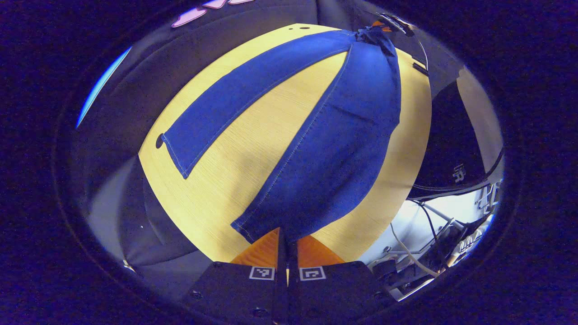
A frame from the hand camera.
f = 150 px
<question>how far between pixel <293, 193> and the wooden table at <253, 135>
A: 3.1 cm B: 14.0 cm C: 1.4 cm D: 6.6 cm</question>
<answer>B: 14.0 cm</answer>
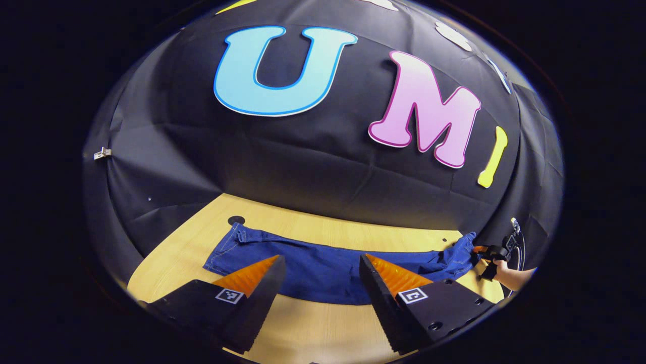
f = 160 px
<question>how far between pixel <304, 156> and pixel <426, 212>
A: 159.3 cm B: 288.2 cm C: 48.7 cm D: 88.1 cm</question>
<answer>C: 48.7 cm</answer>
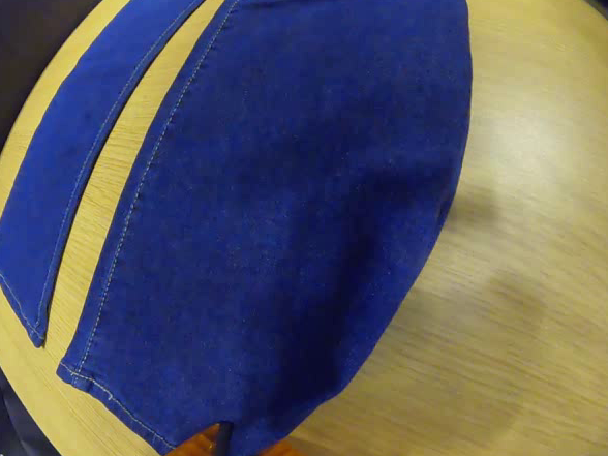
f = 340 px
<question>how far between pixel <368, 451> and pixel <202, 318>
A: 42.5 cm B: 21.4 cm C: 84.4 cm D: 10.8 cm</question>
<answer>D: 10.8 cm</answer>
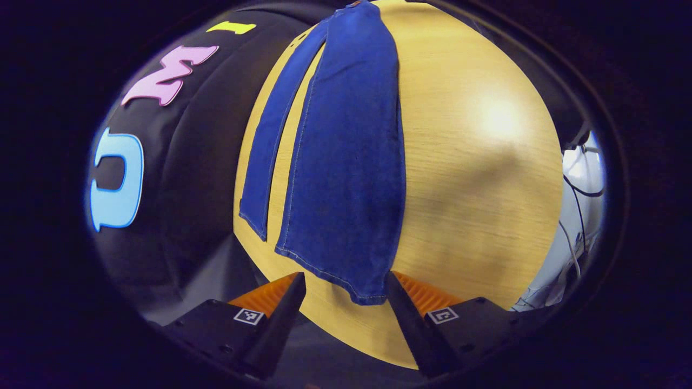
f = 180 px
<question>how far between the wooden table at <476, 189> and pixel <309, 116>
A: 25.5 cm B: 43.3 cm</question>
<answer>A: 25.5 cm</answer>
